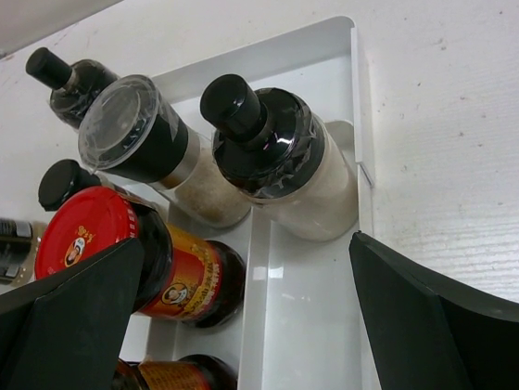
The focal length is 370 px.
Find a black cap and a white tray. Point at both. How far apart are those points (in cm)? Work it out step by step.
Black cap: pixel (44, 67), depth ≈ 27.5 cm
White tray: pixel (296, 345), depth ≈ 25.1 cm
Offset across the image ≈ 27.6 cm
Depth offset = 27.5 - 25.1 = 2.4 cm
Total distance = √(offset across the image² + depth offset²) = √(27.6² + 2.4²) = 27.7 cm
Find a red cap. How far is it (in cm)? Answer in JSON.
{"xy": [95, 218], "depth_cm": 18.3}
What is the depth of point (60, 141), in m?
0.490
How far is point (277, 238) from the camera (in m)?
0.286
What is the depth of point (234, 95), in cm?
15.6
